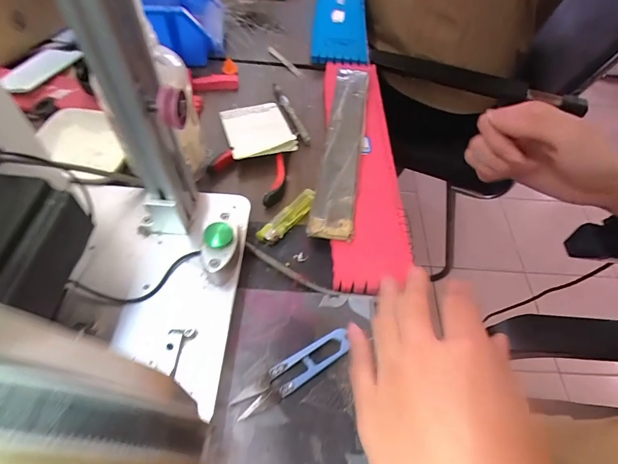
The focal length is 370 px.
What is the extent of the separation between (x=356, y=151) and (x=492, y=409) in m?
0.312

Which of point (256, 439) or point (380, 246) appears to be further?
point (380, 246)

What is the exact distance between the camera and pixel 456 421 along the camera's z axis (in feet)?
0.510

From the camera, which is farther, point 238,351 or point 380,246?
point 380,246

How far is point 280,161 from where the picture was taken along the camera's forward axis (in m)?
0.404

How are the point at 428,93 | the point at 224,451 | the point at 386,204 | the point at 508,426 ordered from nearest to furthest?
the point at 508,426
the point at 224,451
the point at 386,204
the point at 428,93

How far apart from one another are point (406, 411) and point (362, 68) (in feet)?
1.518

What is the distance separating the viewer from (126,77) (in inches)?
8.36

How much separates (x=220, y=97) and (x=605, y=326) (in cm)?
50.7

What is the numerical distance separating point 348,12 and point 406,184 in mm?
800

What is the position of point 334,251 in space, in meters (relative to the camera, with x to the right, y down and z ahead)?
(0.024, 0.018, 0.345)

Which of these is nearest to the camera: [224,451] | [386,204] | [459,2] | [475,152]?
[224,451]

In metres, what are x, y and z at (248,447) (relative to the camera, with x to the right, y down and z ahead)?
(-0.043, 0.152, 0.258)

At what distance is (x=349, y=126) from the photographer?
43.4cm

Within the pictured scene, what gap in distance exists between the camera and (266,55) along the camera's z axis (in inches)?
20.56

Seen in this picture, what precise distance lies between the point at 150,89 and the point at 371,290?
231 millimetres

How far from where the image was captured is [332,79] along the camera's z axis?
0.493 m

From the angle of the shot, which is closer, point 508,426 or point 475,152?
point 508,426

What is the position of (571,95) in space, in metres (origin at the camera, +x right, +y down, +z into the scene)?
(0.426, -0.221, 0.593)

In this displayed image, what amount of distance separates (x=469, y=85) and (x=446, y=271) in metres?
0.601

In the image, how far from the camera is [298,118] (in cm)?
44.9

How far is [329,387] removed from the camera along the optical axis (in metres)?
0.284

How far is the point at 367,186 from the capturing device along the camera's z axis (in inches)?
15.40
